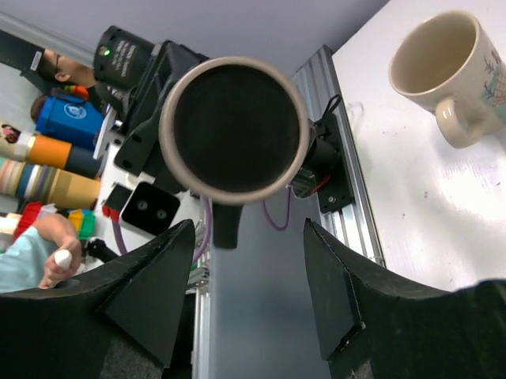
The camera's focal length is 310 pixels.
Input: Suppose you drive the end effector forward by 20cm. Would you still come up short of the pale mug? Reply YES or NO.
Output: YES
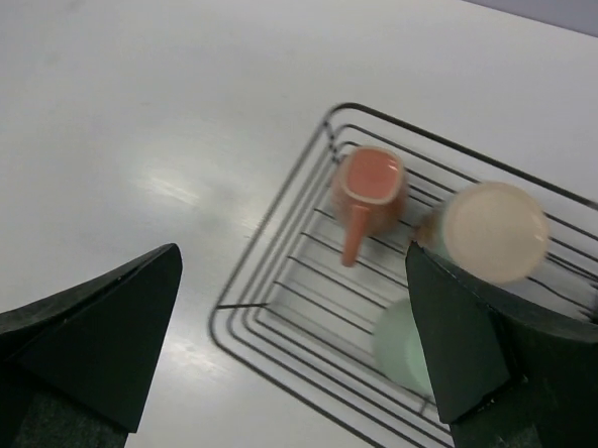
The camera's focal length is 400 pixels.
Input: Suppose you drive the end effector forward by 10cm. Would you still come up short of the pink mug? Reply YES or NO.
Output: YES
